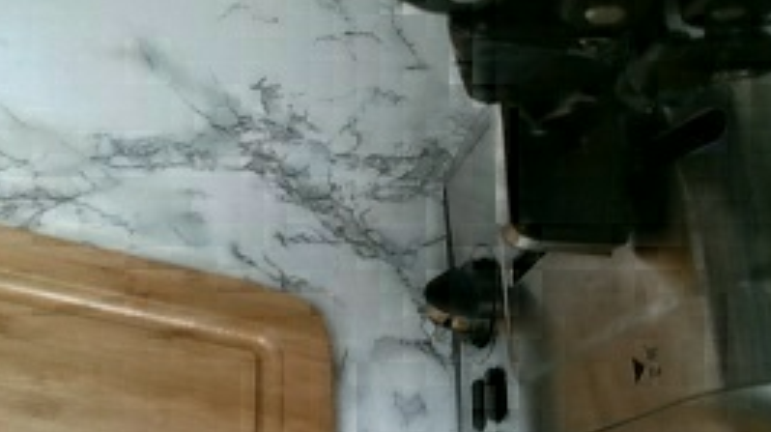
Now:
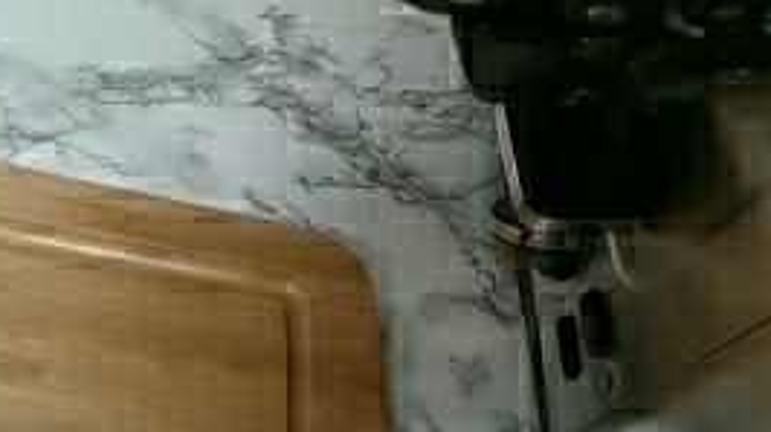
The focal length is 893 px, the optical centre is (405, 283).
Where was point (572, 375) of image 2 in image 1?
[478, 427]
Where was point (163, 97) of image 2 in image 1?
[166, 161]
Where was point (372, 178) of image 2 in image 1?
[338, 234]
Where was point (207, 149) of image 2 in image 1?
[201, 208]
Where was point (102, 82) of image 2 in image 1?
[115, 148]
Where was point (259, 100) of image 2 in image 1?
[246, 164]
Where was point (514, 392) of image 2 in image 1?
[445, 423]
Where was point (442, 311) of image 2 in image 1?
[390, 353]
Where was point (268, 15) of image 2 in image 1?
[258, 86]
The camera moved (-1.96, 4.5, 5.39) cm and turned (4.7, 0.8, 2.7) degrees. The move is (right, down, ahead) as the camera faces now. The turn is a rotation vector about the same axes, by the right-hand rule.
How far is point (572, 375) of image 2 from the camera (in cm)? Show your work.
Same point in image 1: (478, 427)
Lens distortion: small
With the camera's turn undone = (478, 427) rotated by (-4.7, -0.8, -2.7) degrees = (475, 500)
Parallax in y = 500 - 375 = 125 px
Pixels from centre = 500 - 283 = 217 px
Depth = (focal length · move down - pixels from centre · move ahead) / parallax = (893 · 4.5 - 217 · 5.39) / 125 = (4018.5 - 1169.63) / 125 = 2848.87 / 125 = 22.8 cm
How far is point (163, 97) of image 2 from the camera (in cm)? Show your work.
Same point in image 1: (166, 161)
Lens distortion: small
With the camera's turn undone = (166, 161) rotated by (-4.7, -0.8, -2.7) degrees = (151, 246)
Parallax in y = 246 - 97 = 149 px
Pixels from centre = 246 - 283 = -37 px
Depth = (focal length · move down - pixels from centre · move ahead) / parallax = (893 · 4.5 - (-37) · 5.39) / 149 = (4018.5 - (-199.43)) / 149 = 4217.93 / 149 = 28.3 cm
